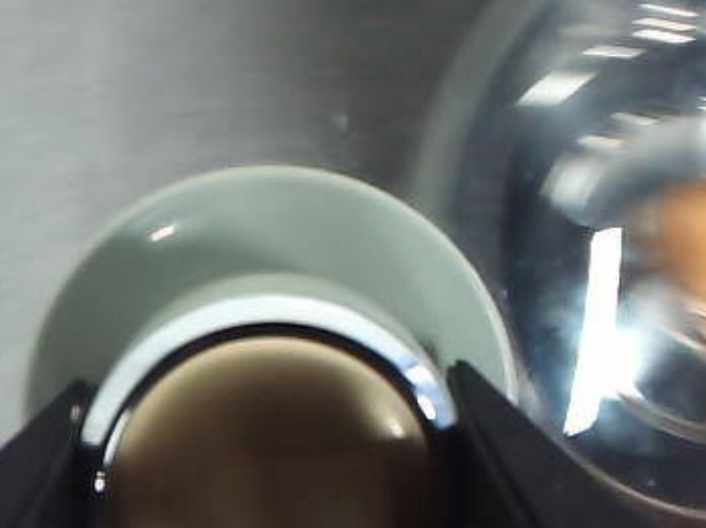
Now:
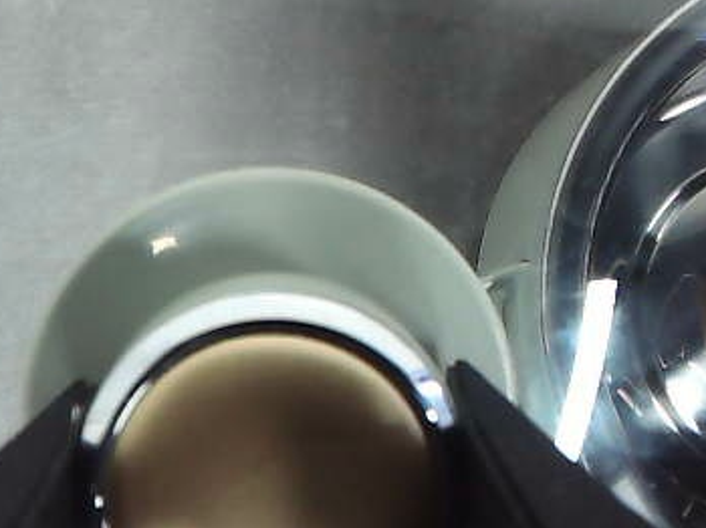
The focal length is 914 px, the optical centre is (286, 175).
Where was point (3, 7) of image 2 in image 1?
out of view
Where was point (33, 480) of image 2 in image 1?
on the gripper
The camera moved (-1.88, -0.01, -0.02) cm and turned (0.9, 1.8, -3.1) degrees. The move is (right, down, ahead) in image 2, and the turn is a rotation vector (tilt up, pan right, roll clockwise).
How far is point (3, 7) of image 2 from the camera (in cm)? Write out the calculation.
Same point in image 1: out of view, so can't triangulate
Estimated depth ≈ 47.3 cm
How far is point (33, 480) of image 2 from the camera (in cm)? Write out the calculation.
Same point in image 1: it moves with the camera, so can't triangulate
Estimated depth ≈ 9.4 cm
